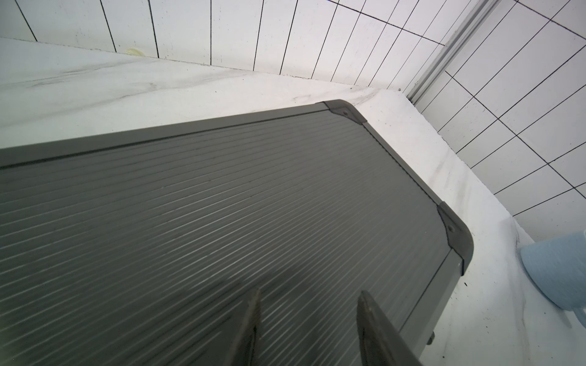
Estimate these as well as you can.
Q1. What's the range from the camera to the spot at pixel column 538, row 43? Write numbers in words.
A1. forty-four centimetres

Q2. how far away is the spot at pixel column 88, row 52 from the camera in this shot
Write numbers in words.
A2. twenty-eight centimetres

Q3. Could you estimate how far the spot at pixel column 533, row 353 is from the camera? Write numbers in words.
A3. twenty-six centimetres

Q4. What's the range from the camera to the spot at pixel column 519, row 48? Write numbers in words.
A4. forty-six centimetres

